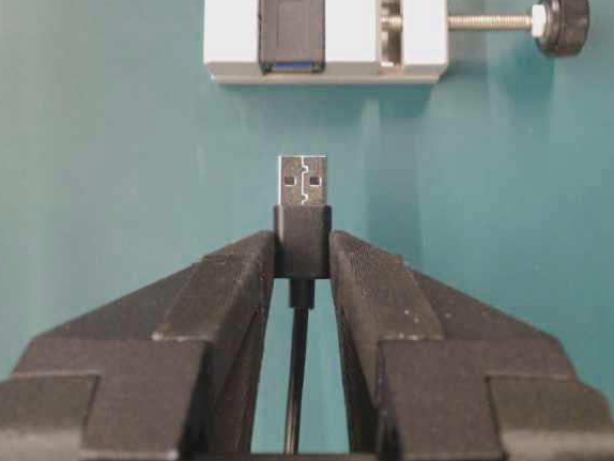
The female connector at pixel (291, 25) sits 17 centimeters from the camera.
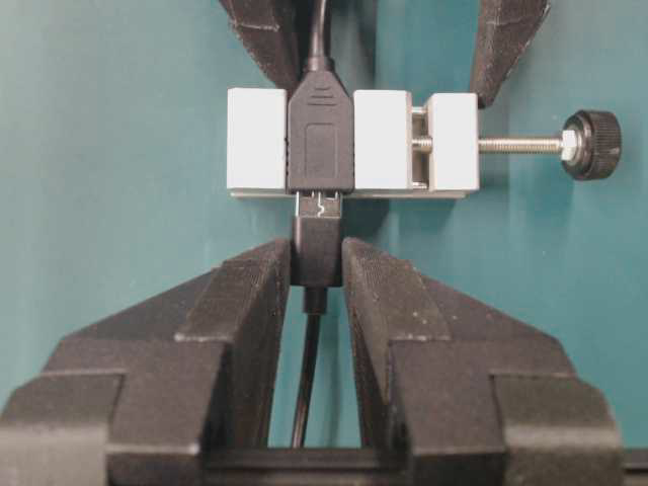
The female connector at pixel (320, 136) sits 17 centimeters from the camera.
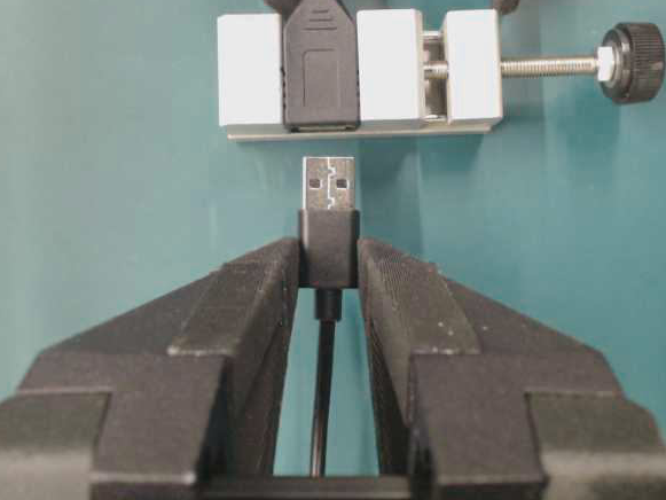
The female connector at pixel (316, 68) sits 15 centimeters from the camera.
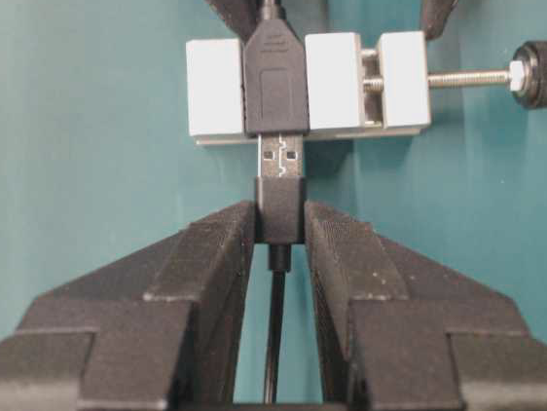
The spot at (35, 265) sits 19 centimeters from the camera.
